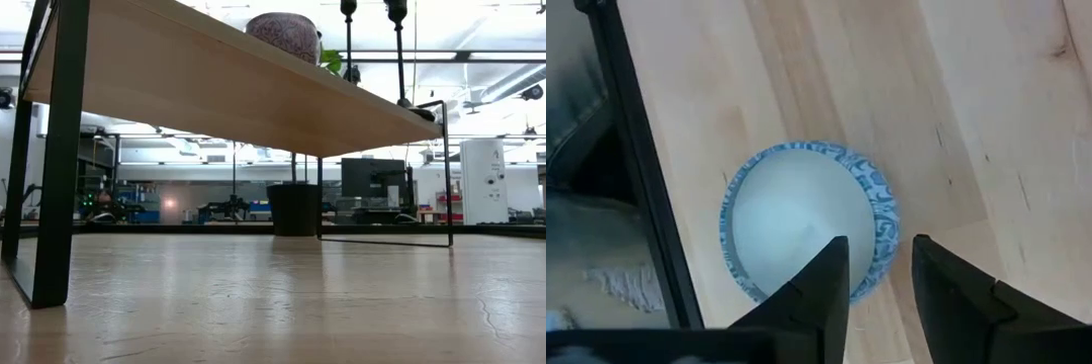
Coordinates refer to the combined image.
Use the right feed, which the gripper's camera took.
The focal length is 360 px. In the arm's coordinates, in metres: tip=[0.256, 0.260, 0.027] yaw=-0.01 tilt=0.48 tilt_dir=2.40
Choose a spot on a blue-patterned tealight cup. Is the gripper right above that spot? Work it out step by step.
Blue-patterned tealight cup: at (807, 223)
Going straight down, the gripper lands at: (892, 254)
Error right in the picture ~ -0.029 m
Error up in the picture ~ 0.009 m
Picture right, in the arm's axes = (cos(yaw), sin(yaw)) = (cos(-0.01), sin(-0.01)) = (1.000, -0.010)
Picture up, in the arm's axes = (-sin(yaw), cos(yaw)) = (0.010, 1.000)
Move = error right * picture right + error up * picture up = -0.029 * (1.000, -0.010) + 0.009 * (0.010, 1.000) = (-0.029, 0.009) m
Goal = tip + move = (0.256, 0.260) + (-0.029, 0.009) = (0.227, 0.269) m
Length of the move = sqrt((-0.029)**2 + 0.009**2) = 0.030 m
Lined up (within 0.02 m)? 0.030 >= 0.02, so no
